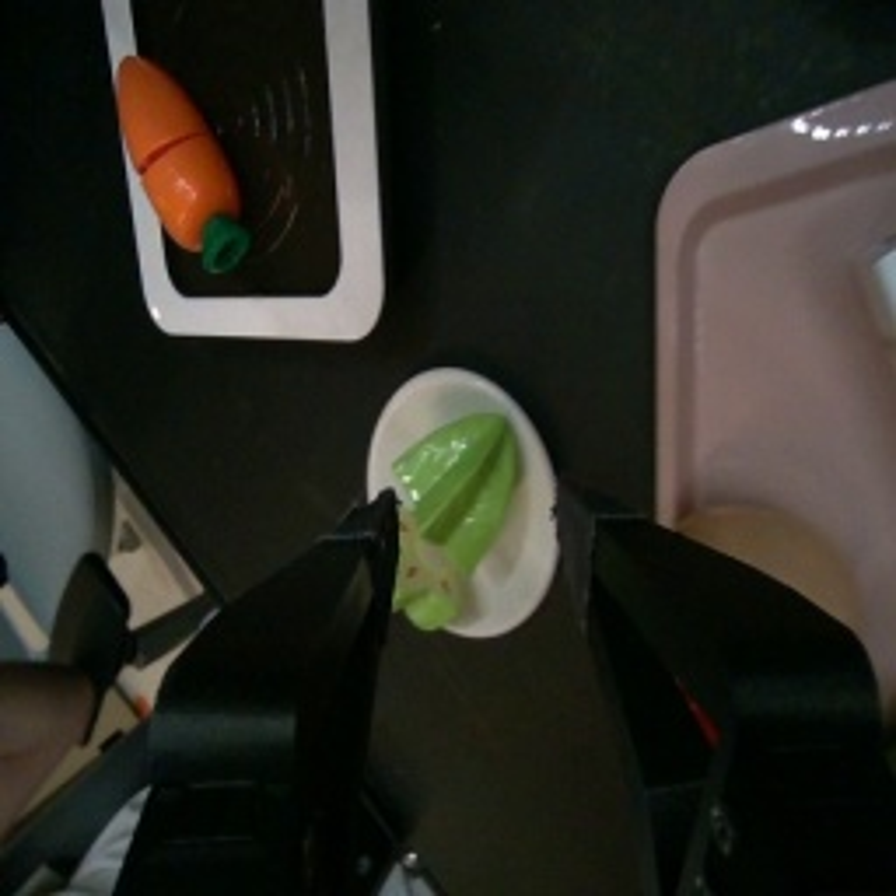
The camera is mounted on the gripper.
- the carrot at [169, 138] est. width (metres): 0.031
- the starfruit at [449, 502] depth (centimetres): 22.0
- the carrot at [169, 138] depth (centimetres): 22.1
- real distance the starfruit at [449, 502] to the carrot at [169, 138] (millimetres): 158
